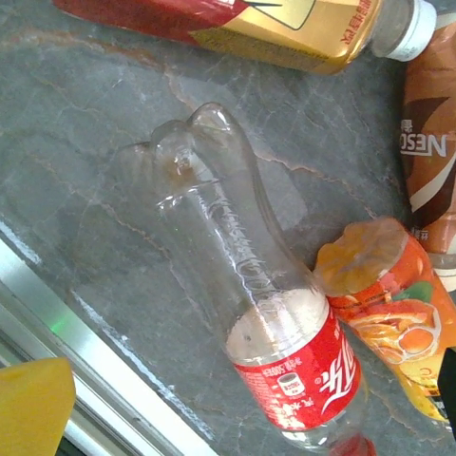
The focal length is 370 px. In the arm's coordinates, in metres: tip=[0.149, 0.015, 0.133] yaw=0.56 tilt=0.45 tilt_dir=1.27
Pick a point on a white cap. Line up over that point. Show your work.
White cap: at (422, 26)
Spot straight below the gripper: (178, 256)
Error right in the image ≈ 0.122 m
Error up in the image ≈ 0.119 m
Image right, in the arm's axes = (cos(yaw), sin(yaw)) = (cos(0.56), sin(0.56)) = (0.847, 0.531)
Image up, in the arm's axes = (-sin(yaw), cos(yaw)) = (-0.531, 0.847)
Move = error right × image right + error up × image up = 0.122 × (0.847, 0.531) + 0.119 × (-0.531, 0.847) = (0.040, 0.166) m
Goal = tip + move = (0.149, 0.015) + (0.040, 0.166) = (0.189, 0.181) m
Length of the move = √(0.040² + 0.166²) = 0.171 m
Lined up before moving (within 0.02 m)? 0.171 ≥ 0.02, so no
